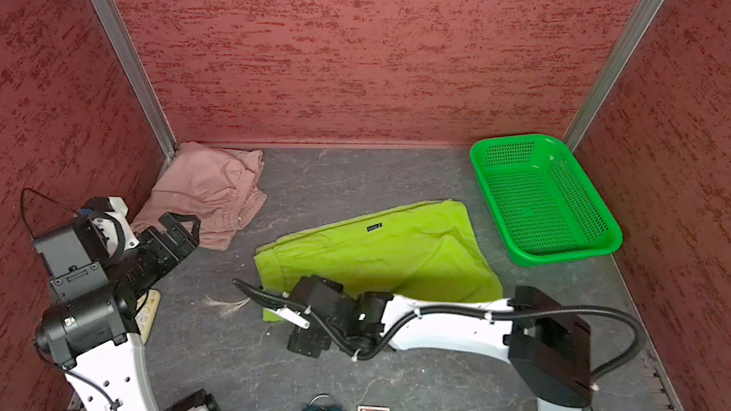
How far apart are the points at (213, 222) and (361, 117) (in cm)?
49.3
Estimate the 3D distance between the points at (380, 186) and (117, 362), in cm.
81.6
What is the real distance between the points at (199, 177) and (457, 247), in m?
0.693
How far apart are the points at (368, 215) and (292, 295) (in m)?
0.454
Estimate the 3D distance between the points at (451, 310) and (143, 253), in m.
0.422
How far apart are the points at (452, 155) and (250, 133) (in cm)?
60.1
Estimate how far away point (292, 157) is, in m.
1.213
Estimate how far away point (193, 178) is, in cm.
111.3
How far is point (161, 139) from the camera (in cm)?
121.7
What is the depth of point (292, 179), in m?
1.159
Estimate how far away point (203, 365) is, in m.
0.842
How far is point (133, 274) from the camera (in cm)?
53.3
